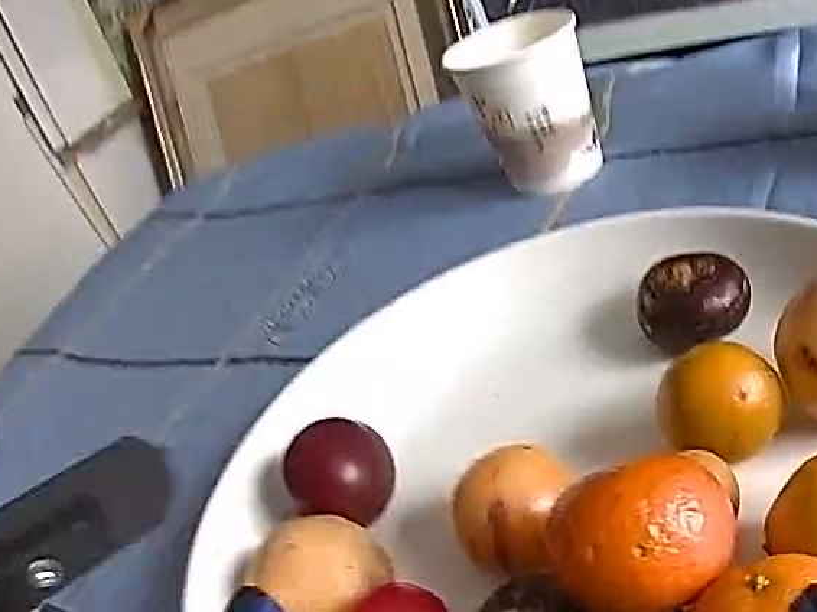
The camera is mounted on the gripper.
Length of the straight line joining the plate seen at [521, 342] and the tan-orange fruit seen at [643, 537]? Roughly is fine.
16 cm.
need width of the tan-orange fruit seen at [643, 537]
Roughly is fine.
5 cm.
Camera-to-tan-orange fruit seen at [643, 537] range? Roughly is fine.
20 cm.
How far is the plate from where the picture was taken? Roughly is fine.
35 cm.
